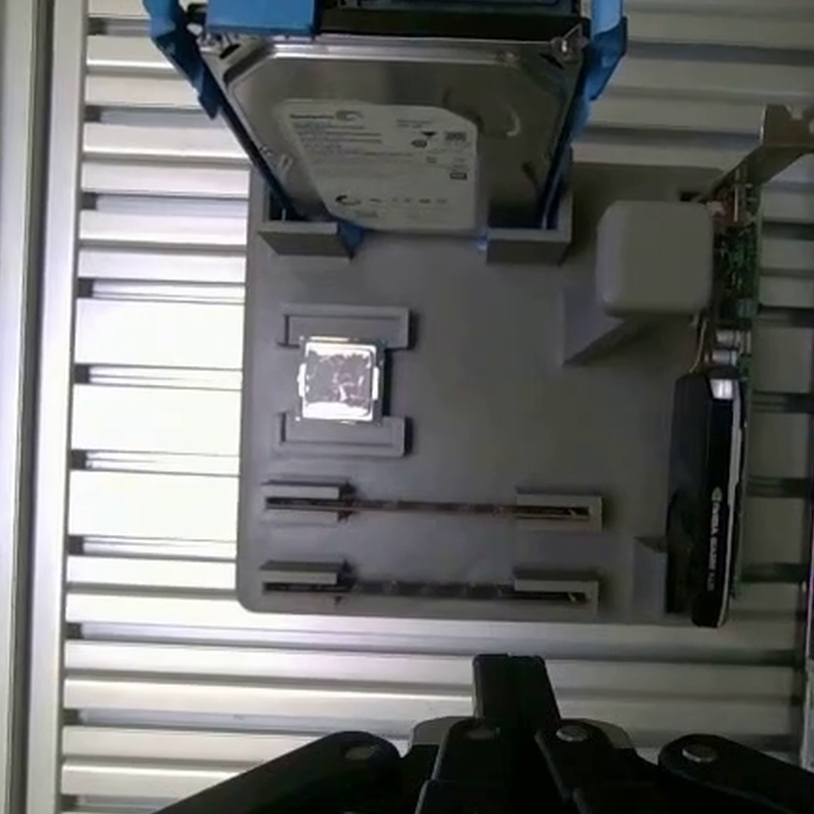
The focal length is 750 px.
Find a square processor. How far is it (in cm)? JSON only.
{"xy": [337, 371], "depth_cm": 31.8}
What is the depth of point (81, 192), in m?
0.336
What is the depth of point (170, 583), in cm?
33.8
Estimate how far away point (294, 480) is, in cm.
32.7
